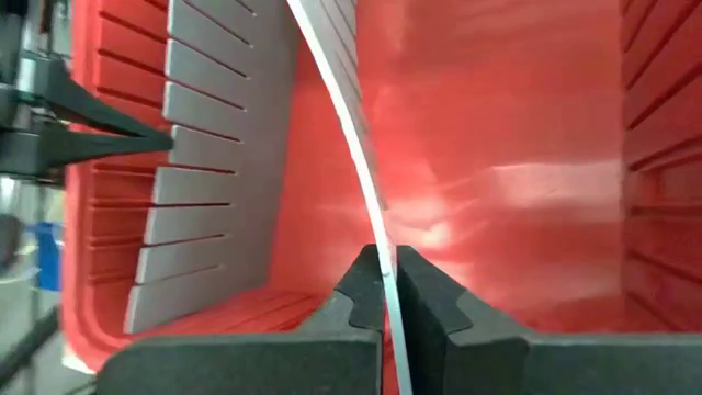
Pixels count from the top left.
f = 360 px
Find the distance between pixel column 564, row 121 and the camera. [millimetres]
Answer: 245 mm
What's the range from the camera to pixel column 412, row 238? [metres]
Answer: 0.279 m
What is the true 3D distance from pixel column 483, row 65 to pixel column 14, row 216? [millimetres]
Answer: 322 mm
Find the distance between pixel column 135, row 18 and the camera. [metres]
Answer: 0.236 m
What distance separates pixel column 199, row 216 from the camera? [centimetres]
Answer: 26.0 cm
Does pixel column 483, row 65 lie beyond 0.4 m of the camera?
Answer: No
